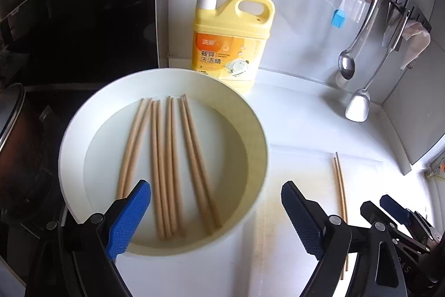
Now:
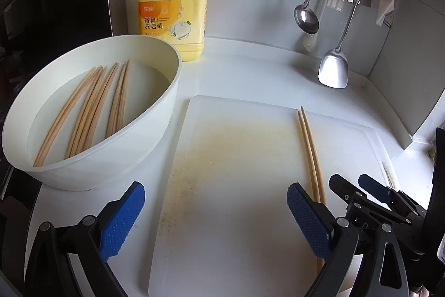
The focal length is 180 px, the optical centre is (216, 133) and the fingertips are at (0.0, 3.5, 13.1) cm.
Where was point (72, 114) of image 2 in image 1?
[142, 153]
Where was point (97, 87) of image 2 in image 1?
[161, 126]
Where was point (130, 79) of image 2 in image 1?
[195, 120]
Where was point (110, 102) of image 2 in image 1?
[183, 145]
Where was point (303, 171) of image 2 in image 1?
[337, 211]
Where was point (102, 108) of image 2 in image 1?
[177, 151]
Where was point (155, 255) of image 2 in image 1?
[252, 280]
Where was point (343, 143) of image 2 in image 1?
[361, 180]
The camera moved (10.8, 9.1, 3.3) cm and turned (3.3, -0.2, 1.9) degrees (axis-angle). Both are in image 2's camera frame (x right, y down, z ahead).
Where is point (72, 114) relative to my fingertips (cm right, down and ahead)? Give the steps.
Match in image 1: (142, 153)
Lens distortion: too large to triangulate
Estimated depth: about 20.2 cm
Right of the camera: about -21.5 cm
Down from the camera: about -2.8 cm
From the fingertips = (right, down, depth) - fingertips = (-21.5, -2.8, 20.2) - (0.0, 3.5, 13.1) = (-21.5, -6.3, 7.1) cm
If I closed now, would that point be between the fingertips? no
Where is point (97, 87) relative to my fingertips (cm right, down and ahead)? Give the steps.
Match in image 1: (161, 126)
Lens distortion: too large to triangulate
Estimated depth: about 23.9 cm
Right of the camera: about -19.4 cm
Down from the camera: about -7.4 cm
From the fingertips = (right, down, depth) - fingertips = (-19.4, -7.4, 23.9) - (0.0, 3.5, 13.1) = (-19.4, -10.9, 10.8) cm
If I closed now, would that point be between the fingertips? no
